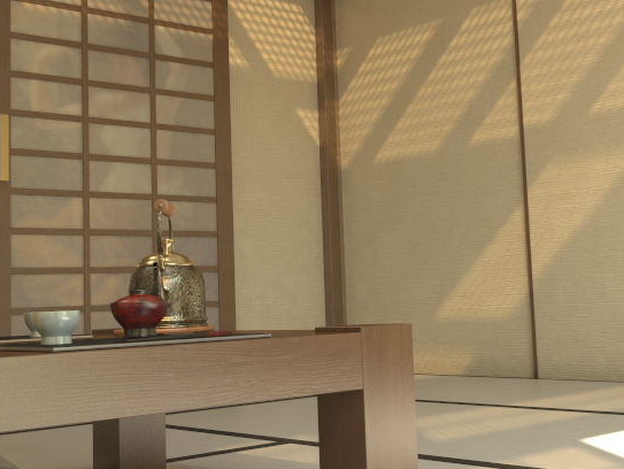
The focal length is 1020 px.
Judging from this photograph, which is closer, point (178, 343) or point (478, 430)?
point (178, 343)

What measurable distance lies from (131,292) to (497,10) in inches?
147

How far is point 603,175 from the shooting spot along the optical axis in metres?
4.58

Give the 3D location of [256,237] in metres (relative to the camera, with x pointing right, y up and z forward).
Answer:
(-0.30, -0.01, 5.65)

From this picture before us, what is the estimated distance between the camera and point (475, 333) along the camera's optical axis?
5.19 metres

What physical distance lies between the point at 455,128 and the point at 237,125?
121 centimetres

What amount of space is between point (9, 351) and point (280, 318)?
4.12m

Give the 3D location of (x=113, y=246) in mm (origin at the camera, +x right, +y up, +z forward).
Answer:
(-957, -56, 4970)

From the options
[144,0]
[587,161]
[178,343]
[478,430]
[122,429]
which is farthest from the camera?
[144,0]

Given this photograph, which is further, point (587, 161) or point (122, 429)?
point (587, 161)

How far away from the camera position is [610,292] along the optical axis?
14.9 feet

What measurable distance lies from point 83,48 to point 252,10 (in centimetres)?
118

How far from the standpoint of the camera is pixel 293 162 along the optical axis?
5859 mm

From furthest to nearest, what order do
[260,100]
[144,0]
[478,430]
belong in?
1. [260,100]
2. [144,0]
3. [478,430]

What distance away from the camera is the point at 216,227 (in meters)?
5.36

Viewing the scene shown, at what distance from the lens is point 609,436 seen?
2788 mm

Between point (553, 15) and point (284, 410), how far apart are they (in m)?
2.33

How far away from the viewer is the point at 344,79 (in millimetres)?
5994

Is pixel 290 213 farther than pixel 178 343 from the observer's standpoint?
Yes

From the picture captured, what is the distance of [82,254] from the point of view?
16.0 feet

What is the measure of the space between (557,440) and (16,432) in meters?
1.82

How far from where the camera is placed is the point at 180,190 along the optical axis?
5.24 m

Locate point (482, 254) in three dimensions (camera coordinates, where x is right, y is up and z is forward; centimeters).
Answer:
(87, -10, 516)
